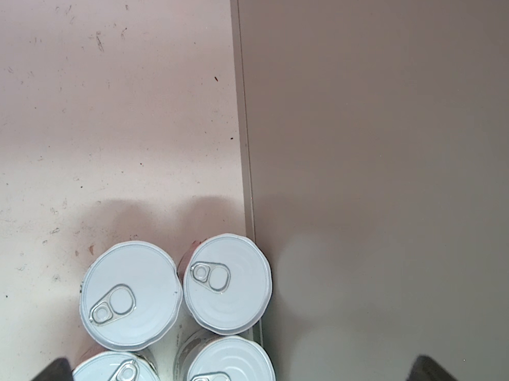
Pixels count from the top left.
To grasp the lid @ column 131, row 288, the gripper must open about 7.3 cm.
